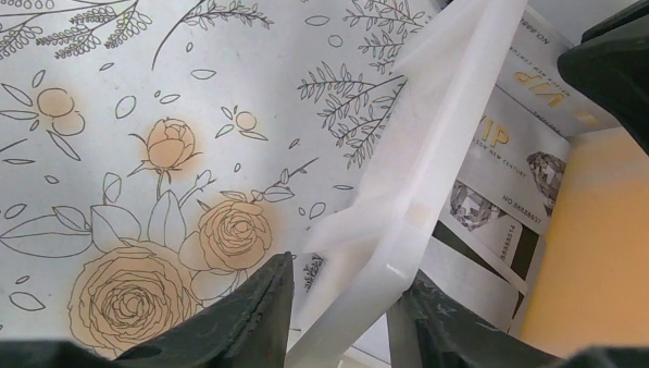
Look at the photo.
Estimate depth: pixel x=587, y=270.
18.7 centimetres.
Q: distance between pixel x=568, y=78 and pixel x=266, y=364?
15.1 centimetres.
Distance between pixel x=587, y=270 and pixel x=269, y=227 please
13.2 centimetres.
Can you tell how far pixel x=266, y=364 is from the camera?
10.0 centimetres.
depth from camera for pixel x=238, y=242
17.3 centimetres.
